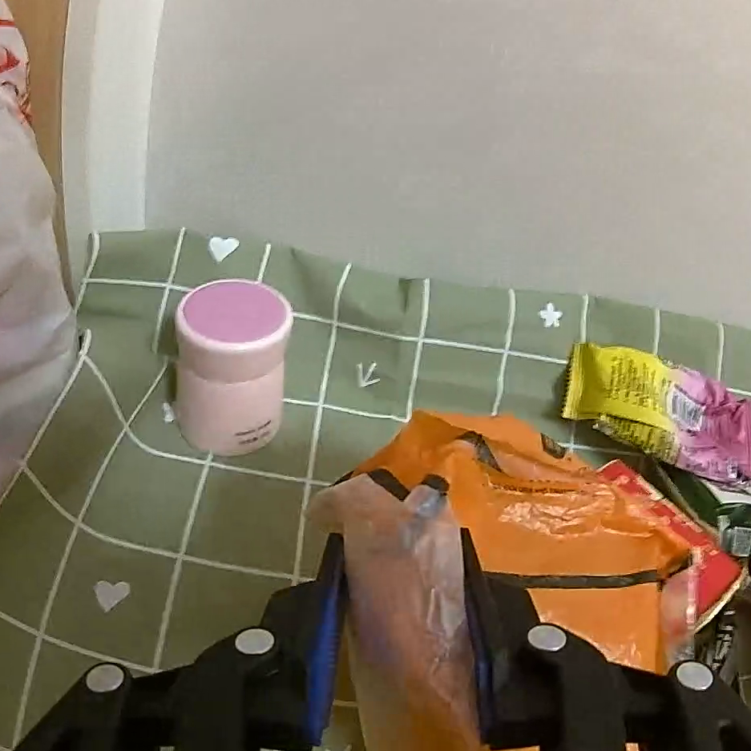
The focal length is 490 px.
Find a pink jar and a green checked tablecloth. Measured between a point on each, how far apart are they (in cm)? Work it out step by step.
Pink jar: at (232, 366), depth ≈ 18.5 cm
Green checked tablecloth: at (143, 529), depth ≈ 18.3 cm
Offset across the image ≈ 7.7 cm
Depth offset = 18.5 − 18.3 = 0.2 cm
Total distance = √(offset across the image² + depth offset²) = √(7.7² + 0.2²) = 7.7 cm
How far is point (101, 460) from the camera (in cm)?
18.4
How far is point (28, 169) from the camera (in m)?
0.096
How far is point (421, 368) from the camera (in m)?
0.260
